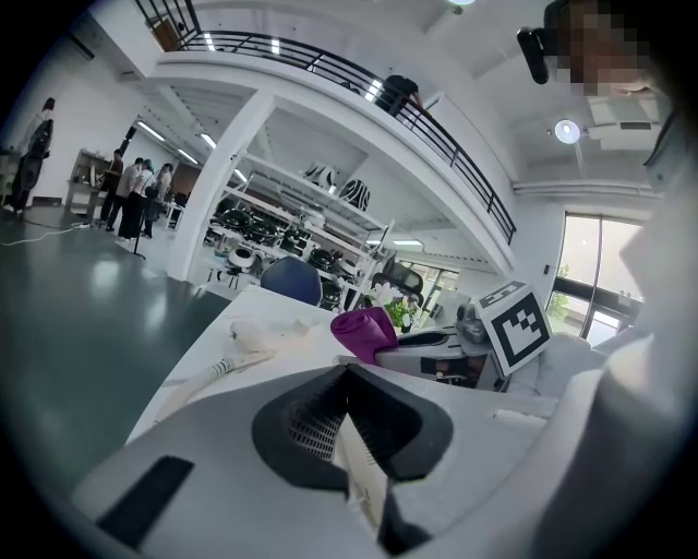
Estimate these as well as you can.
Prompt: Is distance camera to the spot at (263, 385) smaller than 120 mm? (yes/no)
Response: yes

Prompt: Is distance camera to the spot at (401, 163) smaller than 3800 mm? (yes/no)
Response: yes

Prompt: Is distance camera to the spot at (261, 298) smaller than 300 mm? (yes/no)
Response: no

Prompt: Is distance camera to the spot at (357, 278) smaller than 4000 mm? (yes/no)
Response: yes

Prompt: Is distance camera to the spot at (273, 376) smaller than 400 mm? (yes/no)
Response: yes

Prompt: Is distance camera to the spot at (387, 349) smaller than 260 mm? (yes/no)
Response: yes

